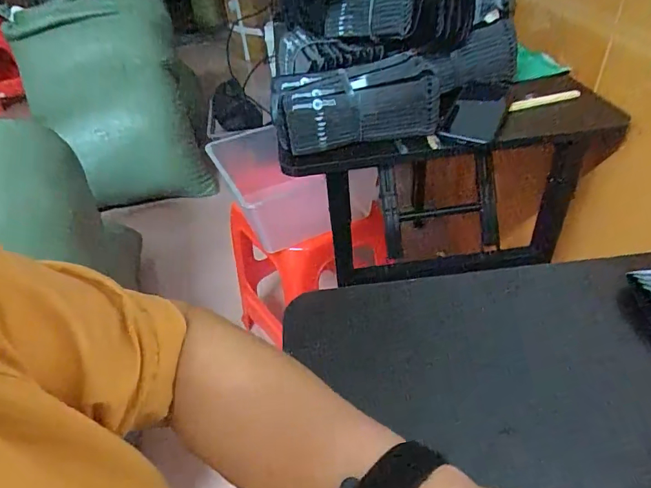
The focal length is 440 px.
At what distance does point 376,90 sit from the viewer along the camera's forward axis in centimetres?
55.6

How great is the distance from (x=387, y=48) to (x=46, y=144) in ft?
2.795

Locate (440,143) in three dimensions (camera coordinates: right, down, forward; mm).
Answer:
(155, -136, 594)

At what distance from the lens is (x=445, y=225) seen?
2.441 feet

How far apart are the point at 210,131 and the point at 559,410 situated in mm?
1225

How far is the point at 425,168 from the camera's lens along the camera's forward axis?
63.9 centimetres

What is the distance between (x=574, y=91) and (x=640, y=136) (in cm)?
19.2

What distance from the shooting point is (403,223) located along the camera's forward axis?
74.8 cm

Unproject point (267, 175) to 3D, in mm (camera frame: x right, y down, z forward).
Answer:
(-149, -175, 1121)

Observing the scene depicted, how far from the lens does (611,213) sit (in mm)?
836

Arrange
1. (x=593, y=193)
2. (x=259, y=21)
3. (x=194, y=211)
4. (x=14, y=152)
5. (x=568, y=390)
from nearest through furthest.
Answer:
(x=568, y=390) < (x=593, y=193) < (x=14, y=152) < (x=194, y=211) < (x=259, y=21)

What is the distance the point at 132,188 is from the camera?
6.433 ft

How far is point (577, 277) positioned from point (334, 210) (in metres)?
0.355

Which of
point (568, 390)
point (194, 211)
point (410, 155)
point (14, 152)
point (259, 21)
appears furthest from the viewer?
point (259, 21)

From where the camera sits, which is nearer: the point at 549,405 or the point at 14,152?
the point at 549,405

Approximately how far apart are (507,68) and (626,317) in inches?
18.31

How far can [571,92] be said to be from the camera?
646 millimetres

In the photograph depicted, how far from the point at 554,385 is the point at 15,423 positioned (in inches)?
15.68

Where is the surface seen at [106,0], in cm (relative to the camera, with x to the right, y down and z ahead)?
(-70.9, -78.6, 142.1)

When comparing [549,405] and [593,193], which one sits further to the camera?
[593,193]

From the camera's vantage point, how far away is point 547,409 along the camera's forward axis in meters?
0.390

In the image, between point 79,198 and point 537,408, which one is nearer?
point 537,408

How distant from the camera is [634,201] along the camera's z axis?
0.816 metres
